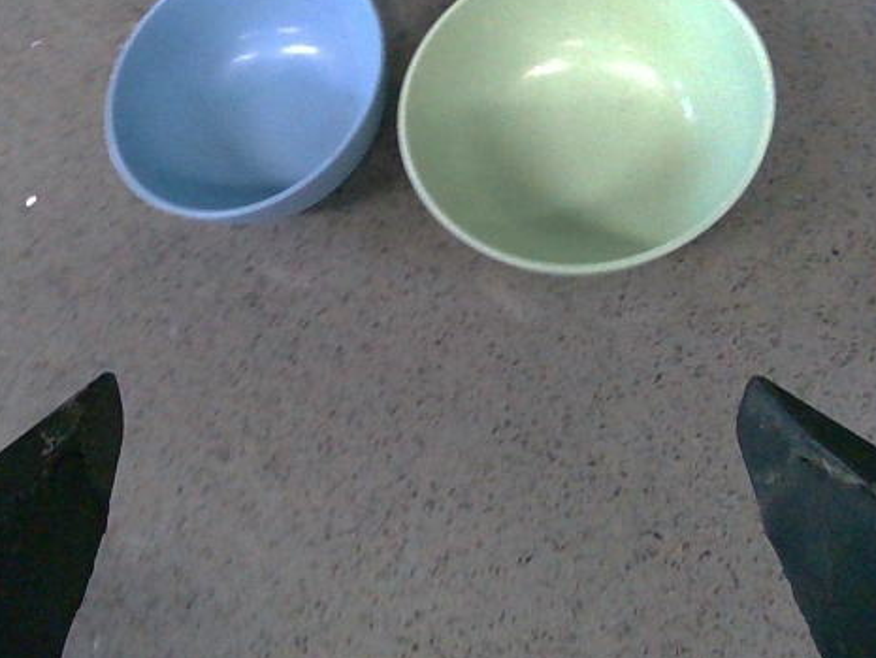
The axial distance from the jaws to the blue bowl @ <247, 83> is 28.8 cm.
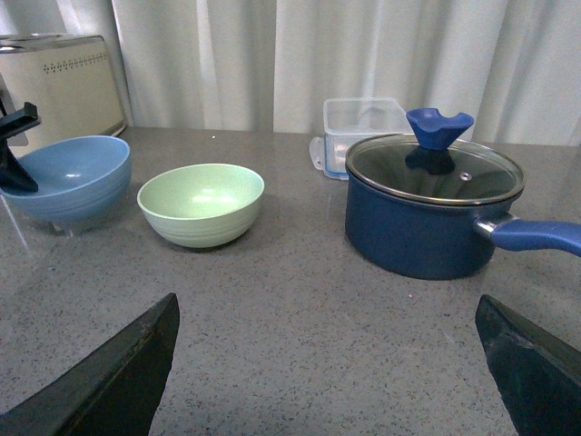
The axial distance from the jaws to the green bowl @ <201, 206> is 31.6 cm.
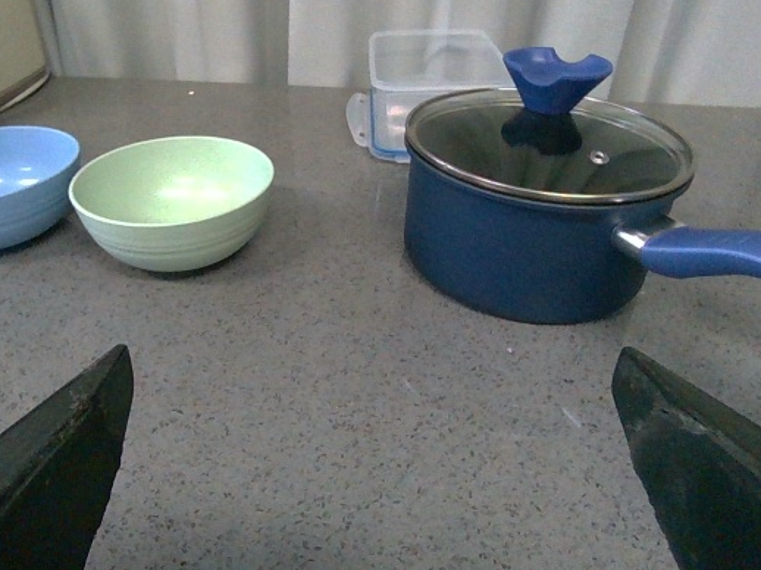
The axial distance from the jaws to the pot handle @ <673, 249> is 16.0 cm.
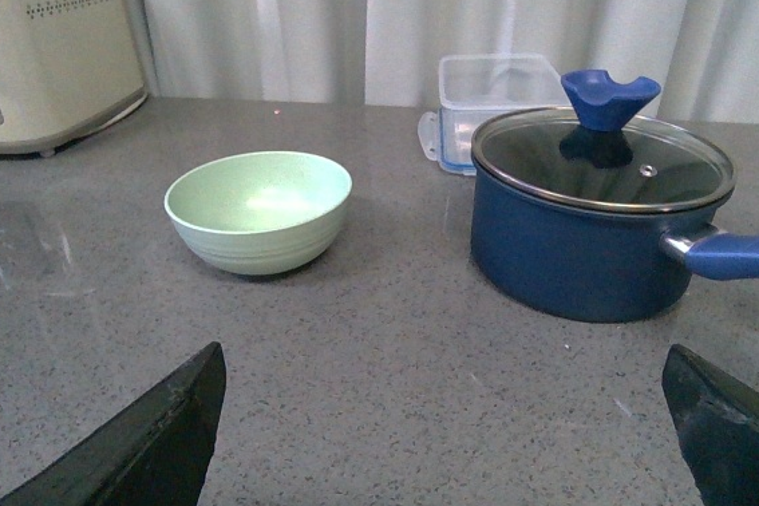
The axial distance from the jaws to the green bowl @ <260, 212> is 31.8 cm.
